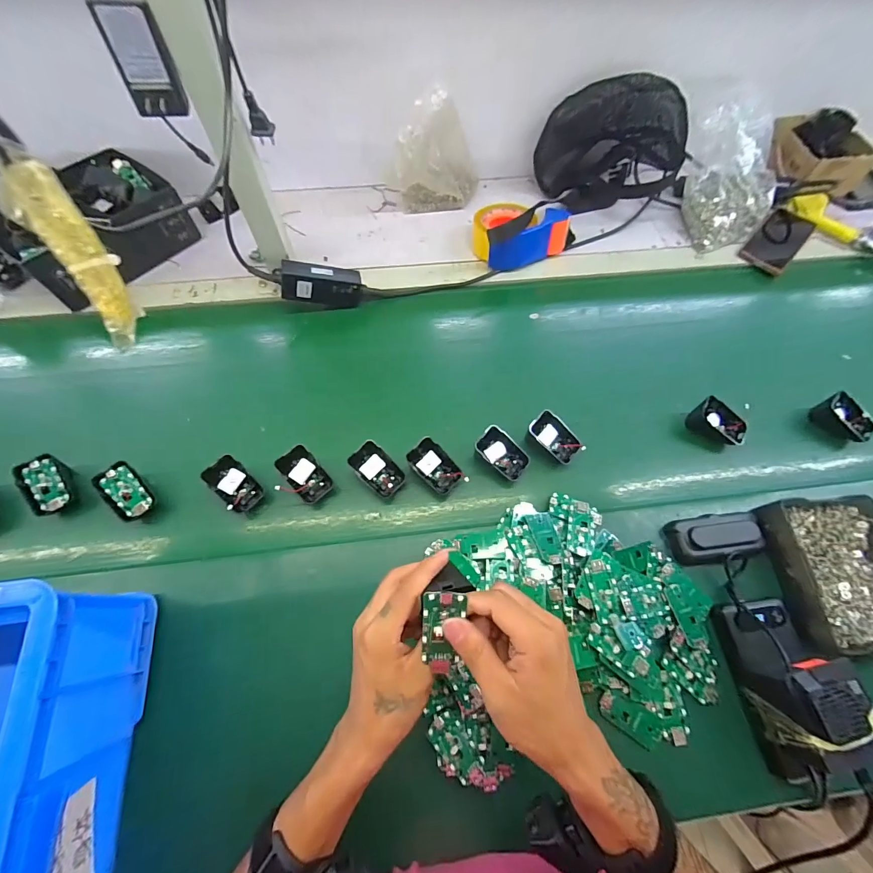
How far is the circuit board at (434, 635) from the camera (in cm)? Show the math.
Edges: (445, 591), (442, 675)
Actual span ≈ 6.2 cm
Apparent span = sqrt((445 - 442)^2 + (675 - 591)^2) = 84 px
Focal length ≈ 390 px
Distance from the camera = focal length * actual span / apparent span = 390 * 6.2 / 84 = 28.8 cm
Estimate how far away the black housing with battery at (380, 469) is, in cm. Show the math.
Edges: (357, 450), (398, 491)
Actual span ≈ 7.3 cm
Apparent span = sqrt((398 - 357)^2 + (491 - 450)^2) = 58 px
Distance from the camera = focal length * actual span / apparent span = 390 * 7.3 / 58 = 49.1 cm
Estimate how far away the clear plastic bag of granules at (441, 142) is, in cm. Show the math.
Edges: (426, 93), (460, 209)
Actual span ≈ 20.7 cm
Apparent span = sqrt((460 - 426)^2 + (209 - 93)^2) = 121 px
Distance from the camera = focal length * actual span / apparent span = 390 * 20.7 / 121 = 66.7 cm
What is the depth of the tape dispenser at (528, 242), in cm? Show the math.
Edges: (473, 233), (570, 233)
Actual span ≈ 16.5 cm
Apparent span = 570 - 473 = 97 px
Distance from the camera = focal length * actual span / apparent span = 390 * 16.5 / 97 = 66.3 cm
